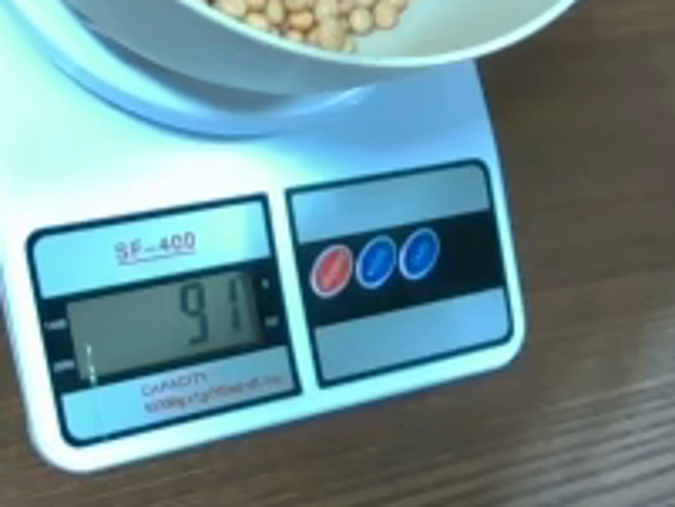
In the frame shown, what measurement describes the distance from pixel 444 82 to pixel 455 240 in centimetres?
4.6

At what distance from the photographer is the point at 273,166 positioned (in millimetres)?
298

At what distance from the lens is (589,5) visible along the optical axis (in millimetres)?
393

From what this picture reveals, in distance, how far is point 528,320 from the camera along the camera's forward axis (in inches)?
13.97

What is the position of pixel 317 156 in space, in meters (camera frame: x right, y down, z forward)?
(-0.006, -0.026, 0.305)

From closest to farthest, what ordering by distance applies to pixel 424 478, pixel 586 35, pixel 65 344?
pixel 65 344 → pixel 424 478 → pixel 586 35

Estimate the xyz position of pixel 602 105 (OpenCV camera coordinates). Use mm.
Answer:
(88, -49, 386)

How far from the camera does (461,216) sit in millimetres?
327

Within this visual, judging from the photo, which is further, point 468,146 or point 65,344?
point 468,146

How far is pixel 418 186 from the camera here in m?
0.32

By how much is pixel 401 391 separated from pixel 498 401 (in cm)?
4.5

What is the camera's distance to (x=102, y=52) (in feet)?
0.88

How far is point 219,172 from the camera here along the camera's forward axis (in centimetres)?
29.1

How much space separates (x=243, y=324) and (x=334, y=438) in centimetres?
4.9

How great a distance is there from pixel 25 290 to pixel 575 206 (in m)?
0.19

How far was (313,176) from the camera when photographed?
304 mm

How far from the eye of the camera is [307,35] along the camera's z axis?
0.28 m

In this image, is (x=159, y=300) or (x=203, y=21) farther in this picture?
(x=159, y=300)

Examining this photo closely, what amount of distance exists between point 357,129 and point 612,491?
0.479ft

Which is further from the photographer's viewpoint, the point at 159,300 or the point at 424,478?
the point at 424,478

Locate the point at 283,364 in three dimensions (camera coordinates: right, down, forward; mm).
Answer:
(-15, 30, 296)

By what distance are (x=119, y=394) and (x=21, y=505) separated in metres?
0.04

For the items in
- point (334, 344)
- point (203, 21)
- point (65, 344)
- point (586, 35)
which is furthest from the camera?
point (586, 35)
